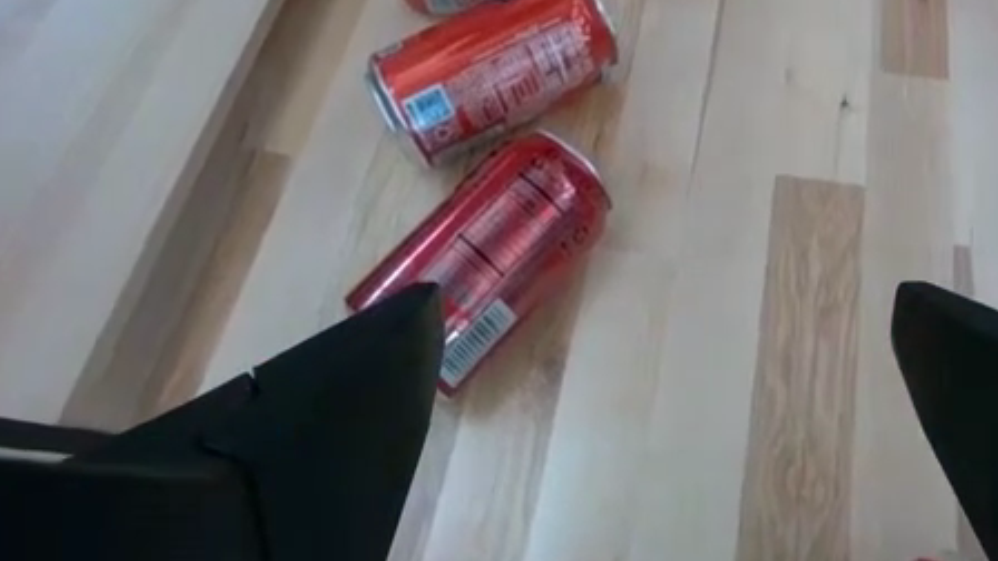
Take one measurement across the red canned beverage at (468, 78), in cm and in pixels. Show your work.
Actual size ≈ 11.8 cm
Opposite edges: (386, 117), (604, 15)
Apparent size = √((604 − 386)² + (117 − 15)²) = 241 px
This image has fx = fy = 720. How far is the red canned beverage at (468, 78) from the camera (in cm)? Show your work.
Depth = focal length × actual size ÷ apparent size = 720 × 11.8 ÷ 241 = 35.3 cm
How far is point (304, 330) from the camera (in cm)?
34.4
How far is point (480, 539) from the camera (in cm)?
29.7
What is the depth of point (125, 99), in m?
0.360
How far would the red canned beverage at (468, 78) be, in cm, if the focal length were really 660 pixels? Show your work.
Depth = focal length × actual size ÷ apparent size = 660 × 11.8 ÷ 241 = 32.3 cm
